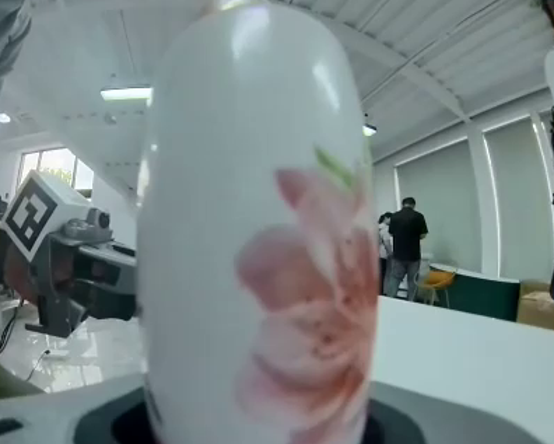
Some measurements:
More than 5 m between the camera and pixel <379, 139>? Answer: no
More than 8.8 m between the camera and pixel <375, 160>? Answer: no
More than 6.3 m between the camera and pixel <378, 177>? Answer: no
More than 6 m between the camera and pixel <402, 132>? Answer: no
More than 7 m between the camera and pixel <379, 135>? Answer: no
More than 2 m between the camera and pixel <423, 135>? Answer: yes
